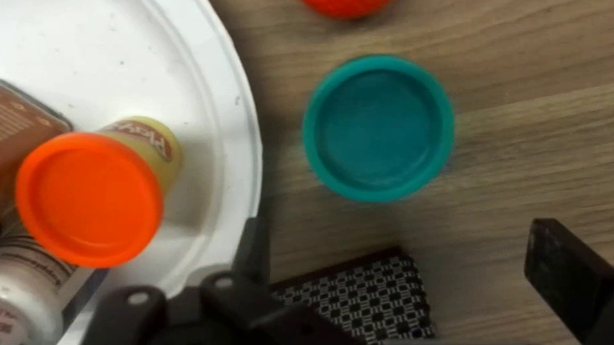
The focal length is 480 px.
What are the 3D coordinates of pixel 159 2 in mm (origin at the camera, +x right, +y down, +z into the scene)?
(-55, -63, 179)

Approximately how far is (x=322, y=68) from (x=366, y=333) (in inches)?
4.36

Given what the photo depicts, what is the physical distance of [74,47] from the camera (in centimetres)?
20.6

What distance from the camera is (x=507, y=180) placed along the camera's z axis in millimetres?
225

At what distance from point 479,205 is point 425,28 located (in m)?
0.088

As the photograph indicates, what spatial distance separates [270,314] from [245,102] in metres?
0.111

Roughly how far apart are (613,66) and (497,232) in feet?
0.292

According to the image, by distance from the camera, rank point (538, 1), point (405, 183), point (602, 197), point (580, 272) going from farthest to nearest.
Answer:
1. point (602, 197)
2. point (538, 1)
3. point (405, 183)
4. point (580, 272)

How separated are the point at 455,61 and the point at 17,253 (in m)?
0.194

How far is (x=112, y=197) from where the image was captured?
0.175 metres

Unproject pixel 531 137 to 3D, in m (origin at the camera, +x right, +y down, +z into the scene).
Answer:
(0.101, -0.016, 0.217)

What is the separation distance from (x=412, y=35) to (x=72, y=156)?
0.460 feet

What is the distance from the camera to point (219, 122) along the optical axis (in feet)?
0.640

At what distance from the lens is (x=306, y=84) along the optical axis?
21.1cm

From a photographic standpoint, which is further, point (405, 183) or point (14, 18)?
point (14, 18)

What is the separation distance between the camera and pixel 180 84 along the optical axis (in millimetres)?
209

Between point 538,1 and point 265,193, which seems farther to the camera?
point 265,193

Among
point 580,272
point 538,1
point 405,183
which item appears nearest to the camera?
point 580,272

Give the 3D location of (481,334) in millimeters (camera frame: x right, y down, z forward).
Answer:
(94, 87, 261)

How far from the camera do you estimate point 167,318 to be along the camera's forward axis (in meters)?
0.108

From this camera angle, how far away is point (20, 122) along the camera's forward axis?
7.60 inches

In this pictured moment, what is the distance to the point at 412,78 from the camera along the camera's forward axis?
0.512ft

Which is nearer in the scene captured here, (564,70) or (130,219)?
(130,219)
